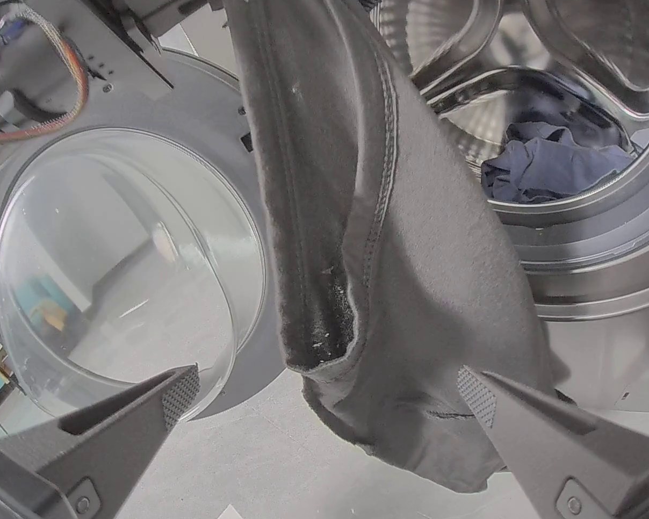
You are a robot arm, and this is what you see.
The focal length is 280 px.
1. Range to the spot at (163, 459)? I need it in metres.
0.601 metres.
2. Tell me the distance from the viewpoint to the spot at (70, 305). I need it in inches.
9.4 inches.
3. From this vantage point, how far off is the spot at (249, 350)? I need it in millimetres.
320 millimetres.
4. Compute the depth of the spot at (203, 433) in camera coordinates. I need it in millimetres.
632 millimetres.
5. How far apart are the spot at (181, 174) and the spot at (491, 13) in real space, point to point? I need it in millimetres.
453 millimetres.
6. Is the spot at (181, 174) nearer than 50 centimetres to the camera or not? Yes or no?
Yes.
